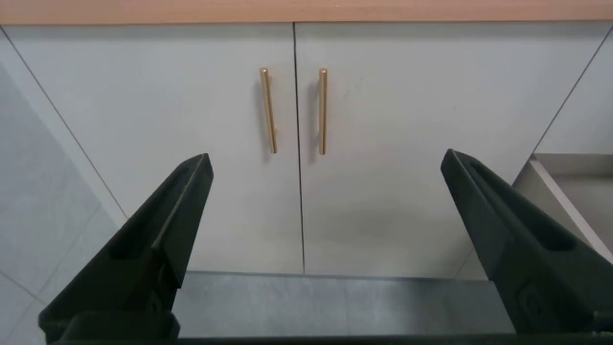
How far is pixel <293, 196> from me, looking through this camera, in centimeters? Approximately 56.2 cm.
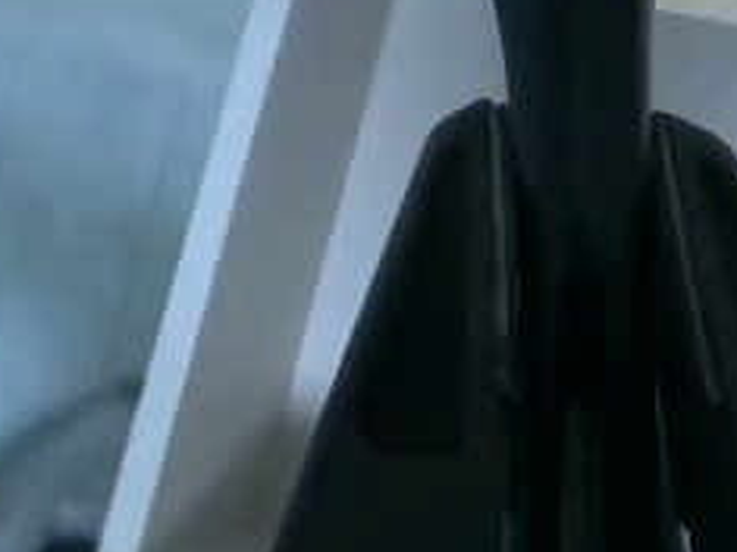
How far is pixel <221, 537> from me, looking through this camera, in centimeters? Approximately 52.1 cm.
